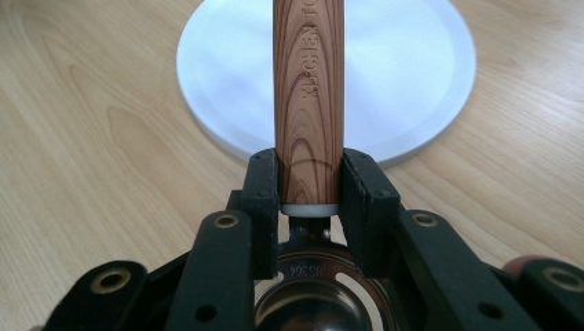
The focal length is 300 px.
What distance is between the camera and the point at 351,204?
0.289ft

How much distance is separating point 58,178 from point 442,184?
0.23 metres

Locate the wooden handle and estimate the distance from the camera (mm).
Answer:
[307,88], 96 mm

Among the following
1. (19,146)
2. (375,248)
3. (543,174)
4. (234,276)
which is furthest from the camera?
(19,146)

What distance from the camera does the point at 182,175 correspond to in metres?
0.18

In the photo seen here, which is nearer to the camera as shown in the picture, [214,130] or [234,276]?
[234,276]

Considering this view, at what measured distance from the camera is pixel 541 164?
0.17 m

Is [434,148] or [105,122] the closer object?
[434,148]

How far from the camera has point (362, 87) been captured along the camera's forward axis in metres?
0.19

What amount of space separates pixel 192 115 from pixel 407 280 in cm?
17.2

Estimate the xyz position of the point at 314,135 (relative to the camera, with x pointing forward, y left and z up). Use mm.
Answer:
(97, -8, 9)

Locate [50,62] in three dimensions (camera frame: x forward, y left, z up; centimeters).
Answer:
(23.1, 18.7, 8.0)

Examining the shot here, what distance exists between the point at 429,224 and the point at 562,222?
0.14 meters

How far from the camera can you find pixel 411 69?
19.7 cm

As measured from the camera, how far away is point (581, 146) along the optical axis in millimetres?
178

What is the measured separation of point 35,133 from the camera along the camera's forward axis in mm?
200

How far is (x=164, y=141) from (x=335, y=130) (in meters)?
0.13

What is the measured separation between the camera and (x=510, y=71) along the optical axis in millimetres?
207
